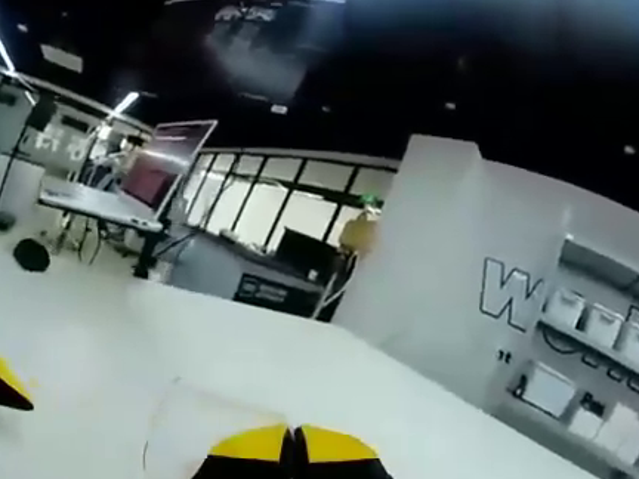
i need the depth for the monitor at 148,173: 0.67 m.
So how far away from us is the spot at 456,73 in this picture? The spot at 456,73 sits about 2.15 m away.
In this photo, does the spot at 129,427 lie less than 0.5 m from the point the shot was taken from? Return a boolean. True
